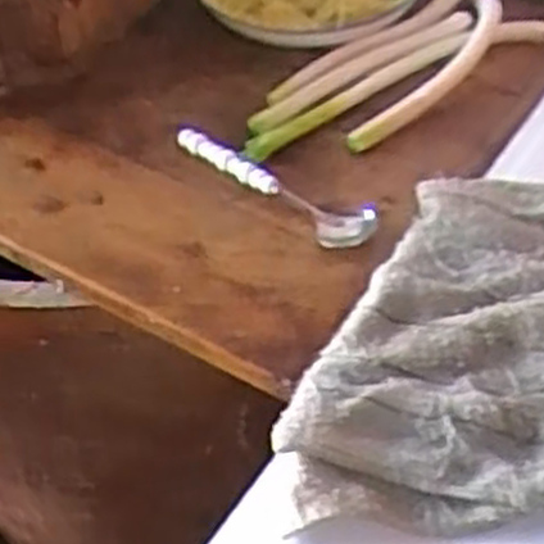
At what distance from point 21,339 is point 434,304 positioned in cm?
28.1

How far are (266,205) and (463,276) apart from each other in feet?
0.495

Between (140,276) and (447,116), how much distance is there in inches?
9.86

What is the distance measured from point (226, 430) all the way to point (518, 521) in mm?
339

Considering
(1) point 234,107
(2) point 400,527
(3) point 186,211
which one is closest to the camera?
(2) point 400,527

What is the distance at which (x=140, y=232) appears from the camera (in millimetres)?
683

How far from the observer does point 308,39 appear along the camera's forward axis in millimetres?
772

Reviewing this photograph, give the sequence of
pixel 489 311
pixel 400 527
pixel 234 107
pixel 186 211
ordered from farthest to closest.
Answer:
pixel 234 107, pixel 186 211, pixel 489 311, pixel 400 527

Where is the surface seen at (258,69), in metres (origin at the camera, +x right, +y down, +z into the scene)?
(-0.010, -0.149, 0.767)

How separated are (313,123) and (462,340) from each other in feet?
0.741

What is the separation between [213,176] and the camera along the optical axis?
707 mm

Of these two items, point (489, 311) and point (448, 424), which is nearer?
point (448, 424)

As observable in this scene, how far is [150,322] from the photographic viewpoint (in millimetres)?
639

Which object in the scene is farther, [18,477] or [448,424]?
[18,477]

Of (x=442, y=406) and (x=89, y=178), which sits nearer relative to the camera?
(x=442, y=406)

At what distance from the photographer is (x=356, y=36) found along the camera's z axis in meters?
0.772

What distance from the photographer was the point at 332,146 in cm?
72.6

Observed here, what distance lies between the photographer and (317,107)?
0.740 meters

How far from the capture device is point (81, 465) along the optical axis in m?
0.801

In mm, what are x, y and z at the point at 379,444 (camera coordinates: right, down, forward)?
(56, 91, 531)

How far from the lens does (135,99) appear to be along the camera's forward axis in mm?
774

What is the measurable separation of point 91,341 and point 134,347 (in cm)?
2.9

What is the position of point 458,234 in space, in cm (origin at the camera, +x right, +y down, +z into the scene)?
(11.4, -2.3, 62.8)
